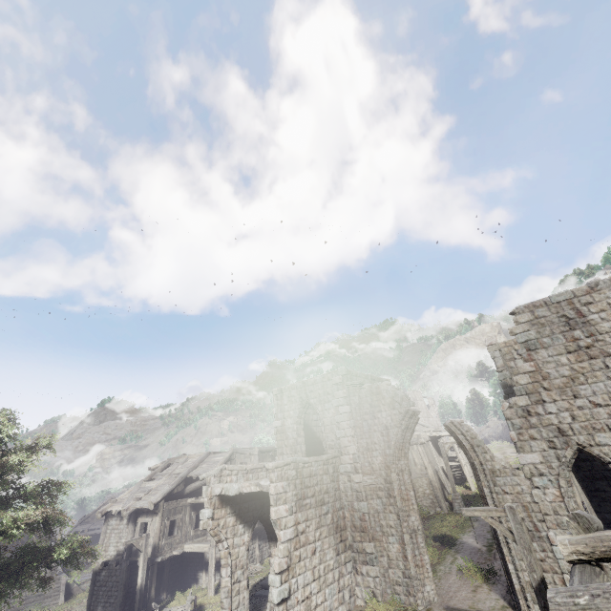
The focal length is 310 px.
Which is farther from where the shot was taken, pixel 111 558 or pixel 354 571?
pixel 111 558

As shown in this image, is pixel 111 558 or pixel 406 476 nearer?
pixel 406 476

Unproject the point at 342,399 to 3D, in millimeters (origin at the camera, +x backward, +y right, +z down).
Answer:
(-17422, 2096, 5363)

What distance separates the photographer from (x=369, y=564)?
14.0 metres

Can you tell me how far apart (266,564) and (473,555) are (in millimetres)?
15305

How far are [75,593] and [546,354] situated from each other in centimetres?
4061

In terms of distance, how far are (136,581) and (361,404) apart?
748 inches

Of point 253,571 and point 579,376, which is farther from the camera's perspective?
point 253,571

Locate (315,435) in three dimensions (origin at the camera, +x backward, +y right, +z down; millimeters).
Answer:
(-22312, 732, 9518)

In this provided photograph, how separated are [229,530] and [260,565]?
12814 millimetres

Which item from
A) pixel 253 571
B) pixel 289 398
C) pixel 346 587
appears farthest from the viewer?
pixel 253 571

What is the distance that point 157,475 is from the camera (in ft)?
81.7

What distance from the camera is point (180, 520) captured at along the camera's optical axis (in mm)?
21578

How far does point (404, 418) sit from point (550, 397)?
239 inches

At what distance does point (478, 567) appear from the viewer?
13.8 meters

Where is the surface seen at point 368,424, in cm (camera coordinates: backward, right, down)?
(-1650, 343, 642)

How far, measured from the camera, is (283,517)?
41.0 ft

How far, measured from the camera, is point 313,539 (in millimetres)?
13406

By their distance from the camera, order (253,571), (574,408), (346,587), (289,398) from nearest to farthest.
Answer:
(574,408) → (346,587) → (289,398) → (253,571)

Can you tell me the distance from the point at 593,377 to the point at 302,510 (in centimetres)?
1286

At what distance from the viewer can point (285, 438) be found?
1933cm

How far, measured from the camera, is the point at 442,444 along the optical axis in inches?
976

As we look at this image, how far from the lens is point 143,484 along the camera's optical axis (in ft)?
78.6
